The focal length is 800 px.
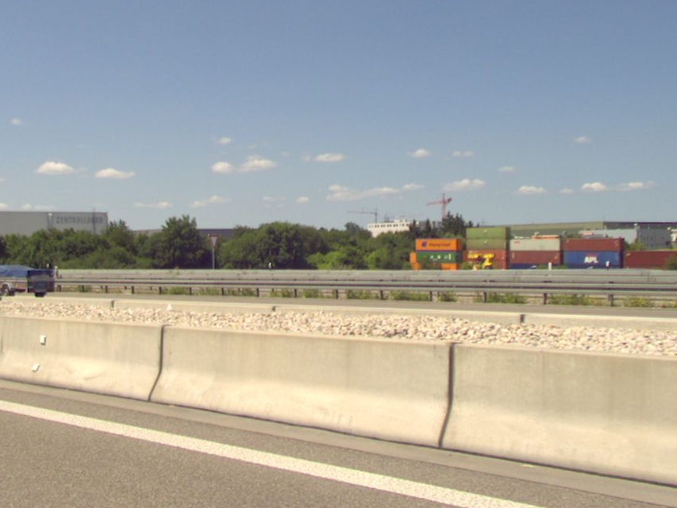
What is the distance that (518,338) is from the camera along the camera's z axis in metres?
7.24

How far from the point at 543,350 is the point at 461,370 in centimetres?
71

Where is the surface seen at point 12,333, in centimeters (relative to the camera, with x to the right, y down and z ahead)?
(-438, 105, 1030)

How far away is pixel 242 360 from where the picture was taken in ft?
25.6

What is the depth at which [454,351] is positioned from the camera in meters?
6.50

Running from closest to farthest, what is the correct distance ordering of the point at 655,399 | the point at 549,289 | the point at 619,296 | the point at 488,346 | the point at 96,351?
the point at 655,399 → the point at 488,346 → the point at 96,351 → the point at 549,289 → the point at 619,296

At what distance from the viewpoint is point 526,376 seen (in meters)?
6.14

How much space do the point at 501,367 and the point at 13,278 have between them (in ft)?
98.6

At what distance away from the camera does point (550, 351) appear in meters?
6.08

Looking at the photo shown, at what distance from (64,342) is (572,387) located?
6.22 m

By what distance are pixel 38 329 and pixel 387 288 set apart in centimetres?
1940

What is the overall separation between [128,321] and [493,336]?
4804 millimetres

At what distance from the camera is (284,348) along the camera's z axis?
7.51 meters

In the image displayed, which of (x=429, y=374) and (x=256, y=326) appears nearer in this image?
(x=429, y=374)

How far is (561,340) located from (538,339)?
18 centimetres

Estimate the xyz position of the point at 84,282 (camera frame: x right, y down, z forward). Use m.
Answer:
(-10.18, 1.11, 30.88)

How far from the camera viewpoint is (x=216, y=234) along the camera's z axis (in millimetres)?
53472

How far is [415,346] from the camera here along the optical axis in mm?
6701

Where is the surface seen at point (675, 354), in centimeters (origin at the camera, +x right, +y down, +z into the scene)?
(223, 65, 557)

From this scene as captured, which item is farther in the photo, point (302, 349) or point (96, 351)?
point (96, 351)

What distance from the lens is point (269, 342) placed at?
7.62 metres

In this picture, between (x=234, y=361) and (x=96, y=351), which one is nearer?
(x=234, y=361)

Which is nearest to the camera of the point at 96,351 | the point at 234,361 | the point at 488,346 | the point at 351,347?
the point at 488,346
